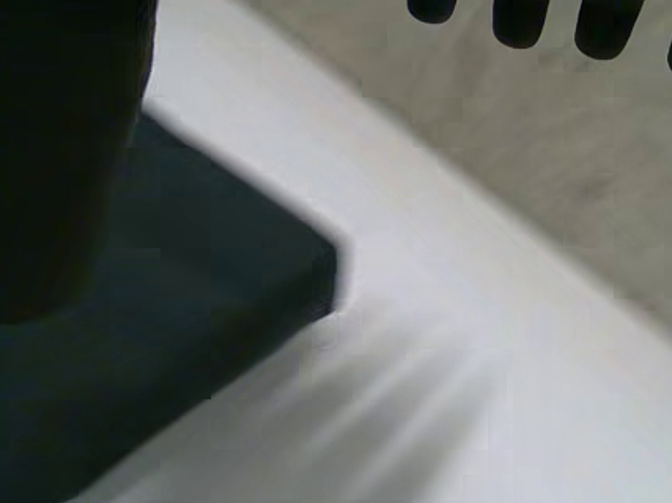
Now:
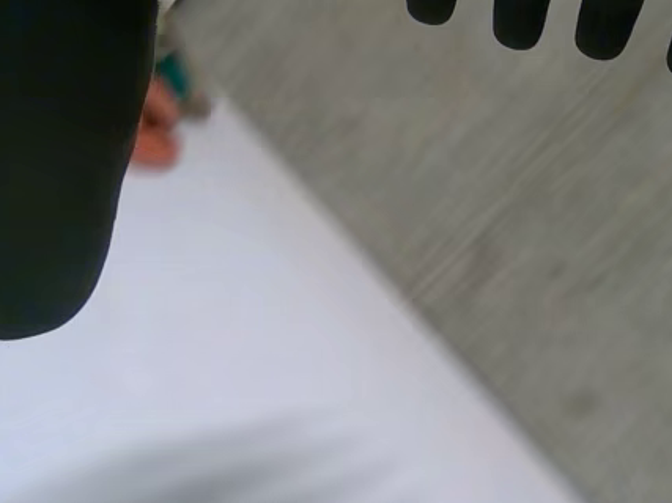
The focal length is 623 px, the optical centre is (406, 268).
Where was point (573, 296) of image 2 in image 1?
[569, 81]
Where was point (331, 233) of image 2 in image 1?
[311, 69]
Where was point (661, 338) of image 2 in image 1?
[663, 105]
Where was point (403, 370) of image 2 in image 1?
[411, 188]
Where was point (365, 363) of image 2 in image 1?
[372, 188]
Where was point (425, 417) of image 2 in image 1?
[440, 227]
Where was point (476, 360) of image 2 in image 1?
[482, 168]
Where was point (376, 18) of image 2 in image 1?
out of view
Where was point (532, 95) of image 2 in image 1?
out of view
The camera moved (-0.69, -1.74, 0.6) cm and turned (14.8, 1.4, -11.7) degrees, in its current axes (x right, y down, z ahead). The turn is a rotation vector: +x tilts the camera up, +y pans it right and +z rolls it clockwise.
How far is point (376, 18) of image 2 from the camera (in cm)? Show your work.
Match in image 1: out of view, so can't triangulate
Depth by eye ≈ 76.1 cm
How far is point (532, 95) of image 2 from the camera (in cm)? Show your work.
Match in image 1: out of view, so can't triangulate
Depth by eye ≈ 67.0 cm
